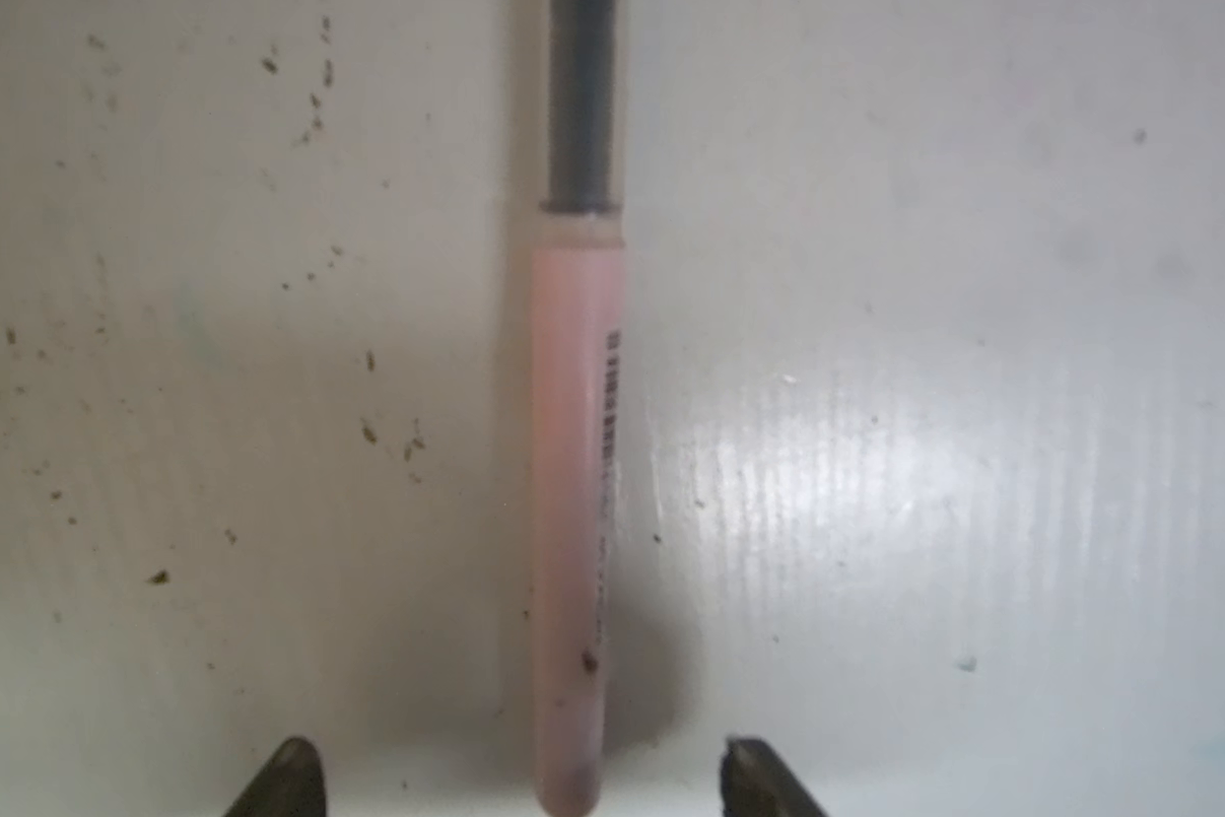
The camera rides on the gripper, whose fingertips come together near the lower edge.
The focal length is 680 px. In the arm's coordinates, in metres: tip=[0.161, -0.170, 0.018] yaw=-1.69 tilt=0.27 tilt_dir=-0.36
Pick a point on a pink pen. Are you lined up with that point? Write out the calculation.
Pink pen: pixel (580, 249)
Where the gripper would land: (517, 718)
Offset right in the image ~ 0.008 m
Offset up in the image ~ 0.068 m
Image right, in the arm's axes = (cos(yaw), sin(yaw)) = (cos(-1.69), sin(-1.69)) = (-0.119, -0.993)
Image up, in the arm's axes = (-sin(yaw), cos(yaw)) = (0.993, -0.119)
Move = offset right * image right + offset up * image up = 0.008 * (-0.119, -0.993) + 0.068 * (0.993, -0.119) = (0.067, -0.016) m
New position = tip + move = (0.161, -0.170) + (0.067, -0.016) = (0.228, -0.186) m
Length of the move = sqrt(0.067**2 + (-0.016)**2) = 0.069 m
Lined up (within 0.02 m)? 0.069 >= 0.02, so no
